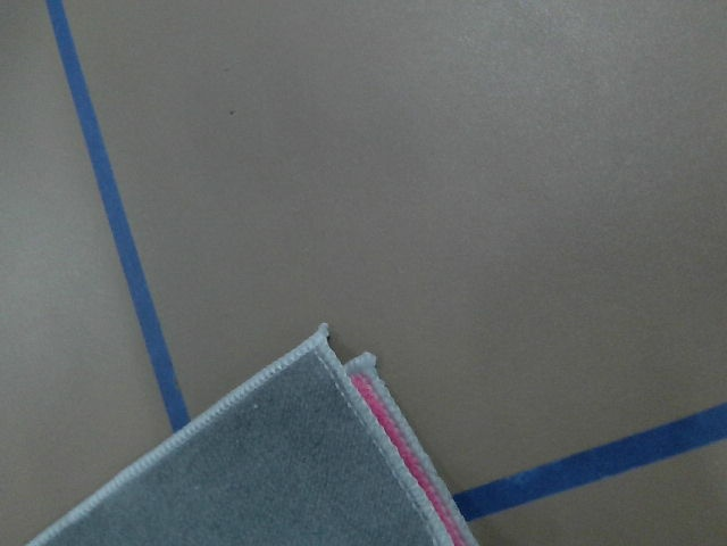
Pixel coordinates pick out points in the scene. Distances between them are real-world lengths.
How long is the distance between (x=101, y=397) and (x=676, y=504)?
9.28 inches

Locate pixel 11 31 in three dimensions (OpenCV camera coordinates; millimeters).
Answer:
(-196, -134, 291)

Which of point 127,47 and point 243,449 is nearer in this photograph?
point 243,449

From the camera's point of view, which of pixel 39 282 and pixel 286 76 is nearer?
pixel 286 76

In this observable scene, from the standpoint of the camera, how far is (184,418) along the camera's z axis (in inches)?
9.00

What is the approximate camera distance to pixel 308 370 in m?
0.210

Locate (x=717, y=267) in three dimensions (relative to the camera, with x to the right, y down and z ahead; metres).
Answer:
(0.115, -0.001, 0.169)

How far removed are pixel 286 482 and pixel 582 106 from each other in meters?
0.181

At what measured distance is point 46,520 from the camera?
0.813ft

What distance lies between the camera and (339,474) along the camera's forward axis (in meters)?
0.202

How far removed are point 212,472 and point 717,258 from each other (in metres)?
0.205

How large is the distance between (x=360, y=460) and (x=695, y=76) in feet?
0.590

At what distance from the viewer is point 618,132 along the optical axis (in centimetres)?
18.3

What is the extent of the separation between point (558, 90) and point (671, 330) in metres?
0.093

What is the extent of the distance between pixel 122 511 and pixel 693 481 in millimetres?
227

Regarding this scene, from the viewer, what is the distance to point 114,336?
0.245 m

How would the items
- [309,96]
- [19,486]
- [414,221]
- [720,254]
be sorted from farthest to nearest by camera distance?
[19,486], [309,96], [414,221], [720,254]

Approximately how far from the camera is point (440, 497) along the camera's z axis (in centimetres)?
18.9

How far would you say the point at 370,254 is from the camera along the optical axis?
20.8 cm

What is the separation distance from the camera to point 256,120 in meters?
0.232

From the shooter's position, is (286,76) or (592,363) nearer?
(592,363)

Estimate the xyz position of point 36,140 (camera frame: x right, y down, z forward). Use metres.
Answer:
(-0.172, -0.069, 0.275)

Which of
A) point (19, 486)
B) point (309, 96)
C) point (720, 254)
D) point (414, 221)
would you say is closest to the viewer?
point (720, 254)
